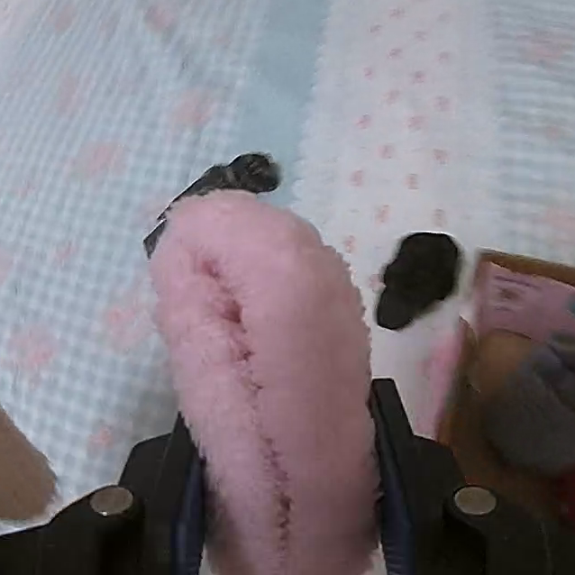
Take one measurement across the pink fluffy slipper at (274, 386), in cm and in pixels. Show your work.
Real size ≈ 3.3 cm
Edges: (179, 408), (369, 366)
Size in pixels = √((369 − 179)² + (408 − 366)²) = 195 px
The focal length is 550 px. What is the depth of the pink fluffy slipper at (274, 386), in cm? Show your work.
Depth = focal length × real size / size in pixels = 550 × 3.3 / 195 = 9.3 cm
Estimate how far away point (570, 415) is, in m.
0.272
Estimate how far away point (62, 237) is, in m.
0.461
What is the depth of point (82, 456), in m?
0.373
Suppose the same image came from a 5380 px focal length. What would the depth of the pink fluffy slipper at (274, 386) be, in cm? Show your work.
Depth = focal length × real size / size in pixels = 5380 × 3.3 / 195 = 91.0 cm
